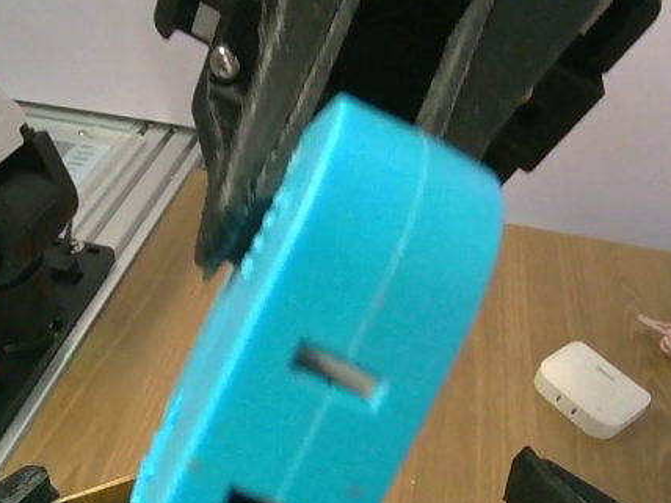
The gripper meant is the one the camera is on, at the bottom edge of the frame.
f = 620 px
Is the white cube charger located at (585, 387) less than 50 cm from where the fingers end? Reply YES or NO.
YES.
